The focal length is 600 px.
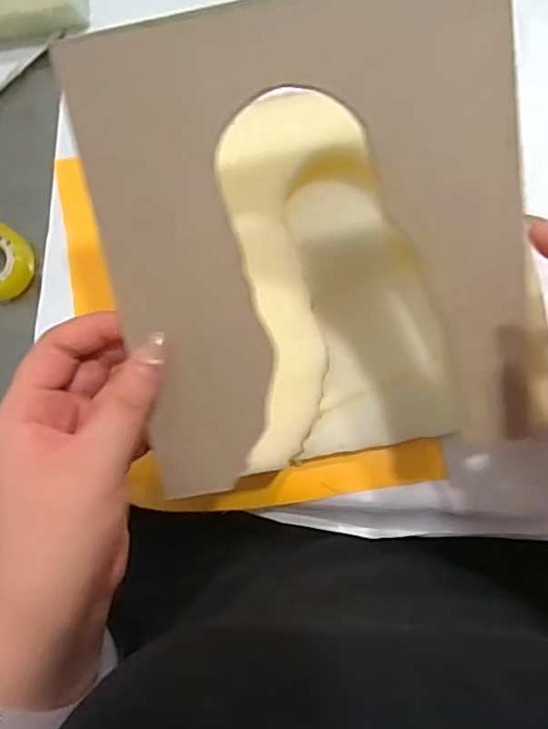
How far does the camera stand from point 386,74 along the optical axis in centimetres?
25.5

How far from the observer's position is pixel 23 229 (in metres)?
0.44

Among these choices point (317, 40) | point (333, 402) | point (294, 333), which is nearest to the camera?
point (317, 40)

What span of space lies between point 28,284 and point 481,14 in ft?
1.01

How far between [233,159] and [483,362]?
6.82 inches

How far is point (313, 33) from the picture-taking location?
0.819 feet

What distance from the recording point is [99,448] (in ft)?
0.85

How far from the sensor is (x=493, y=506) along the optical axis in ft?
1.23

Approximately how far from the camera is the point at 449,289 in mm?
278

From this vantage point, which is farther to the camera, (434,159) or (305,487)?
(305,487)

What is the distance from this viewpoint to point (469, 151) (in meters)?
0.26

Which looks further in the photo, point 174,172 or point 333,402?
point 333,402

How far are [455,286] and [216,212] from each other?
112 millimetres

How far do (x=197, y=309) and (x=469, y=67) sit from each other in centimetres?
15.1

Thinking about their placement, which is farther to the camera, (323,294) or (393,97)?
(323,294)

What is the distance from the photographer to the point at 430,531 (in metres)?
0.39

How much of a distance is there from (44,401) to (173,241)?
0.09 metres

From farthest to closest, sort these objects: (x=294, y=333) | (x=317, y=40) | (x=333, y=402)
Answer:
(x=333, y=402)
(x=294, y=333)
(x=317, y=40)

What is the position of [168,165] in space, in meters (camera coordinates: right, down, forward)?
(-0.046, -0.085, 0.260)

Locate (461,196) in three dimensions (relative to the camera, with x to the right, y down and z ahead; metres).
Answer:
(0.081, -0.072, 0.266)

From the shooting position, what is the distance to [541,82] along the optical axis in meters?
0.40

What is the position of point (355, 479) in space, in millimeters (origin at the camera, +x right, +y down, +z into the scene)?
(51, 74, 379)

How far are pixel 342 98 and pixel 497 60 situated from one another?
6.3cm
